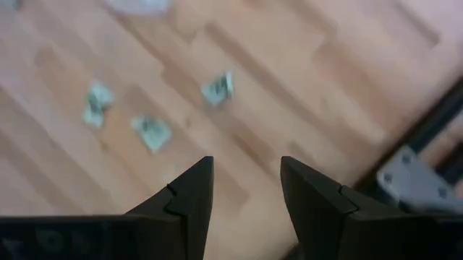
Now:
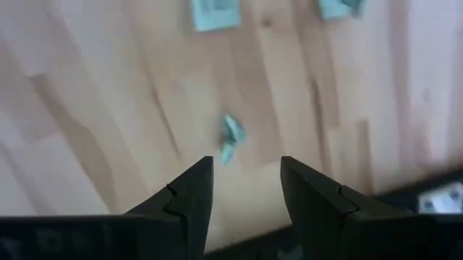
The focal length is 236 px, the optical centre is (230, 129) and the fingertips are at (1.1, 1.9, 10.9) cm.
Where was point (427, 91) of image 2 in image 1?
[324, 99]
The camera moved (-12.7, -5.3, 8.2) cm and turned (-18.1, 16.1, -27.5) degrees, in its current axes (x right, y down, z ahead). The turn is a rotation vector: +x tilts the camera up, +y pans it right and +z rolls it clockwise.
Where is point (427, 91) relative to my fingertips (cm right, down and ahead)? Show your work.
Match in image 1: (324, 99)
Lens distortion: small
With the camera's turn undone = (324, 99) rotated by (18.1, -16.1, 27.5) degrees = (279, 58)
Parallax in x = 279 - 427 = -148 px
Pixels from centre = 279 - 230 = 49 px
Depth = (focal length * move right - pixels from centre * move ahead) / parallax = (236 * (-12.7) - 49 * 8.2) / (-148) = (-2997.2 - 401.8) / (-148) = -3399 / (-148) = 23.0 cm
Right of the camera ~ 19.5 cm
Down from the camera ~ -3.7 cm
From the fingertips = (right, down, depth) - fingertips = (19.5, -3.7, 23.0) - (1.1, 1.9, 10.9) = (18.4, -5.6, 12.1) cm
Is that point where the fingertips would close? no
